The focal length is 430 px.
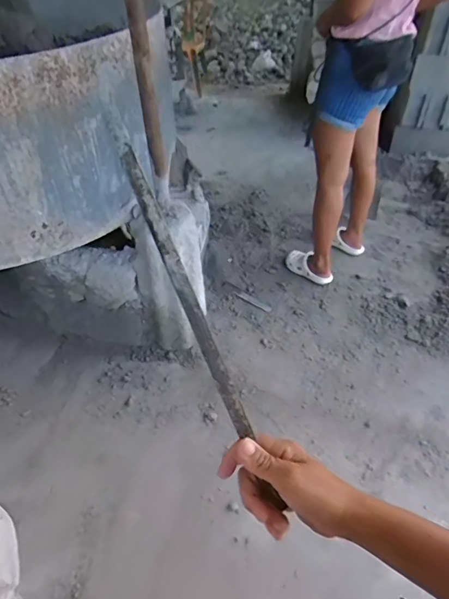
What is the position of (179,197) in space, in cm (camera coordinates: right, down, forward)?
(-16.8, -37.6, 159.6)

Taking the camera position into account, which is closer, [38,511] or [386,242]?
[38,511]

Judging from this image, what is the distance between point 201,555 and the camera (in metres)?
1.19

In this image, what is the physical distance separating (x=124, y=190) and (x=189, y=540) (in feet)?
3.43

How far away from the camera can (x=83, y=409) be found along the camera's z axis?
1520 millimetres

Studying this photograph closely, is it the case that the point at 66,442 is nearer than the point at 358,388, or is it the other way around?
the point at 66,442

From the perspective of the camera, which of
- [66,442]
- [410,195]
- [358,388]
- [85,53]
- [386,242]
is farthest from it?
[410,195]

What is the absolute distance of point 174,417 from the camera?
1.50 metres

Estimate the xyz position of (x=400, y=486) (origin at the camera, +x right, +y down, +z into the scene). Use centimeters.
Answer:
(52.7, 55.9, 129.4)

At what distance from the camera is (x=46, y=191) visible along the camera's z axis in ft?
3.89

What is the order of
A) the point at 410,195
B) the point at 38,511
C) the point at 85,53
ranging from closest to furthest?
the point at 85,53
the point at 38,511
the point at 410,195

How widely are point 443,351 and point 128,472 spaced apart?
125.9 centimetres

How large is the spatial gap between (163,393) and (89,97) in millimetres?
975

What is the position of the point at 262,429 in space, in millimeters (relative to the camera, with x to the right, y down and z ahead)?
(128, 438, 1467)

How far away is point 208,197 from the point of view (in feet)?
8.83

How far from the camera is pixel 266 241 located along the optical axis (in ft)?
7.57

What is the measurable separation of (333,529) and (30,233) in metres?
1.14

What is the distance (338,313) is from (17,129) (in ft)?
4.45

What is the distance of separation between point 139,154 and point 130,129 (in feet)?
0.28

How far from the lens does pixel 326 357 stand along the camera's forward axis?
1680mm

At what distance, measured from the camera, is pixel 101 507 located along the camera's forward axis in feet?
4.20

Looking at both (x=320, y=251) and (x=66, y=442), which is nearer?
(x=66, y=442)

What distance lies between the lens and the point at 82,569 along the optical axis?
1.15m
